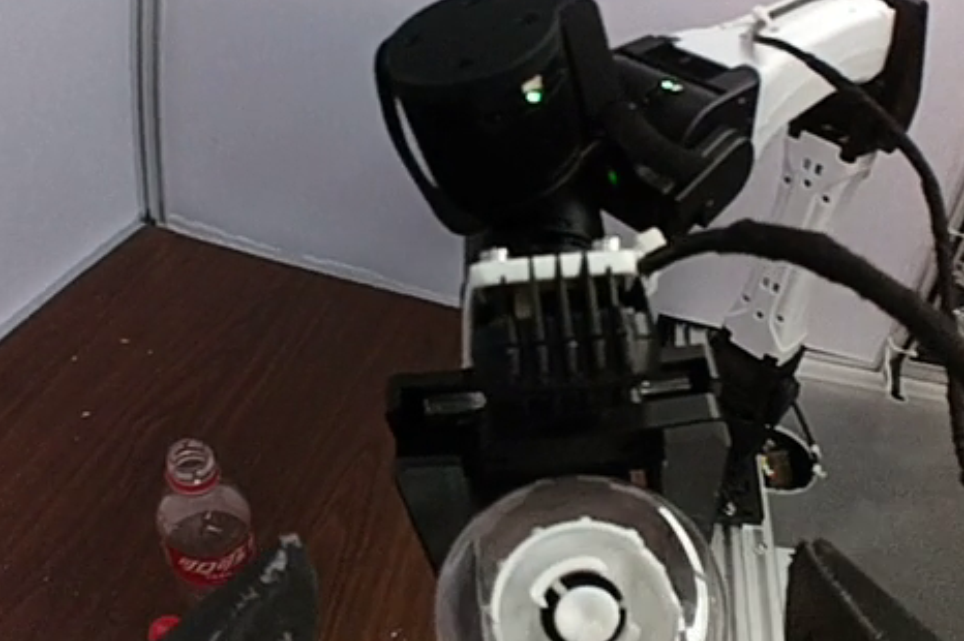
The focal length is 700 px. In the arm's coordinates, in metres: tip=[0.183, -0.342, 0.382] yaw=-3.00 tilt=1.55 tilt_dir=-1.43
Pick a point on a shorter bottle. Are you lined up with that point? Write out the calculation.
Shorter bottle: at (205, 532)
Spot straight below the gripper: (543, 608)
Error right in the picture: about -0.164 m
Error up in the picture: about 0.175 m
Picture right, in the arm's axes = (cos(yaw), sin(yaw)) = (cos(-3.00), sin(-3.00)) = (-0.990, -0.141)
Picture up, in the arm's axes = (-sin(yaw), cos(yaw)) = (0.141, -0.990)
Move = error right * picture right + error up * picture up = -0.164 * (-0.990, -0.141) + 0.175 * (0.141, -0.990) = (0.187, -0.150) m
New position = tip + move = (0.183, -0.342) + (0.187, -0.150) = (0.370, -0.492) m
Length of the move = sqrt(0.187^2 + (-0.150)^2) = 0.240 m
Lined up (within 0.02 m)? 0.240 >= 0.02, so no
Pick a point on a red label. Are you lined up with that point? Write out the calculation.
Red label: at (197, 571)
Spot straight below the gripper: (543, 608)
Error right in the picture: about -0.171 m
Error up in the picture: about 0.164 m
Picture right, in the arm's axes = (cos(yaw), sin(yaw)) = (cos(-3.00), sin(-3.00)) = (-0.990, -0.141)
Picture up, in the arm's axes = (-sin(yaw), cos(yaw)) = (0.141, -0.990)
Move = error right * picture right + error up * picture up = -0.171 * (-0.990, -0.141) + 0.164 * (0.141, -0.990) = (0.192, -0.138) m
New position = tip + move = (0.183, -0.342) + (0.192, -0.138) = (0.375, -0.480) m
Length of the move = sqrt(0.192^2 + (-0.138)^2) = 0.236 m
Lined up (within 0.02 m)? 0.236 >= 0.02, so no
